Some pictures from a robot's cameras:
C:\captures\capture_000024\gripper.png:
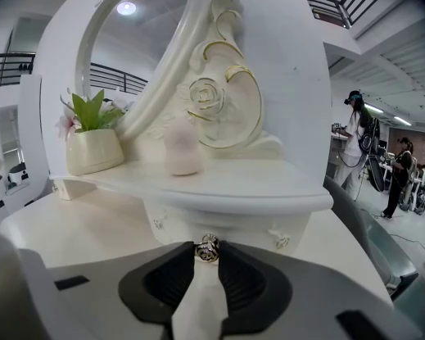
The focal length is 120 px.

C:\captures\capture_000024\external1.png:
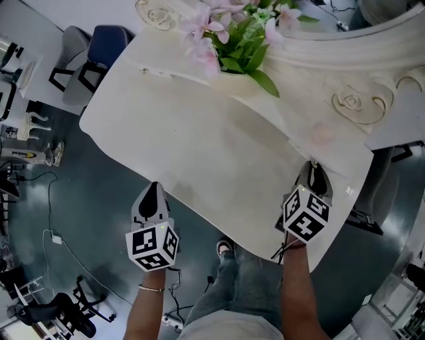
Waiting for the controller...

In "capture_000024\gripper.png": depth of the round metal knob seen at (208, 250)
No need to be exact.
10 cm
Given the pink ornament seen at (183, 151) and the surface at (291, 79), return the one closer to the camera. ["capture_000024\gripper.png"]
The pink ornament seen at (183, 151)
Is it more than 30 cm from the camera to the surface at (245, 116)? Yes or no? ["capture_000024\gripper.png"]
No
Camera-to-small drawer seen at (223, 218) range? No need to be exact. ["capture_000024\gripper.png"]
10 cm
